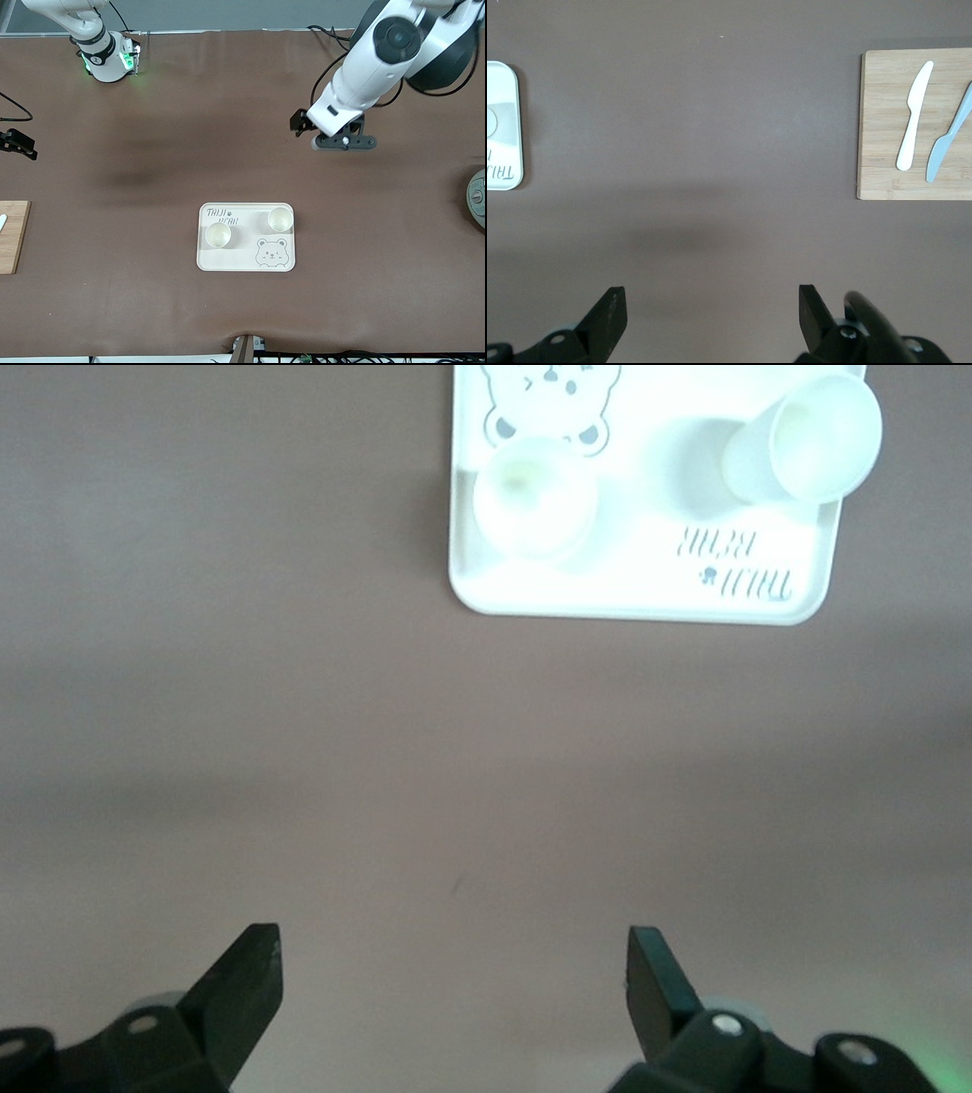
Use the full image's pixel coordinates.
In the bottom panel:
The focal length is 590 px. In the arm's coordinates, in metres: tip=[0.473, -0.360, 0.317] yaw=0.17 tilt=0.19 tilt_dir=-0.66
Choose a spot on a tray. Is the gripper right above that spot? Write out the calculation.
Tray: pixel (639, 593)
Where the gripper would land: (427, 726)
Gap right in the picture ≈ 0.175 m
Gap up in the picture ≈ 0.101 m
Picture right, in the arm's axes = (cos(yaw), sin(yaw)) = (cos(0.17), sin(0.17)) = (0.986, 0.169)
Picture up, in the arm's axes = (-sin(yaw), cos(yaw)) = (-0.169, 0.986)
Move = gap right × picture right + gap up × picture up = 0.175 × (0.986, 0.169) + 0.101 × (-0.169, 0.986) = (0.155, 0.129) m
Target = tip + move = (0.473, -0.360) + (0.155, 0.129) = (0.628, -0.231) m
Distance to move = √(0.155² + 0.129²) = 0.202 m
Lined up (within 0.02 m)? 0.202 ≥ 0.02, so no
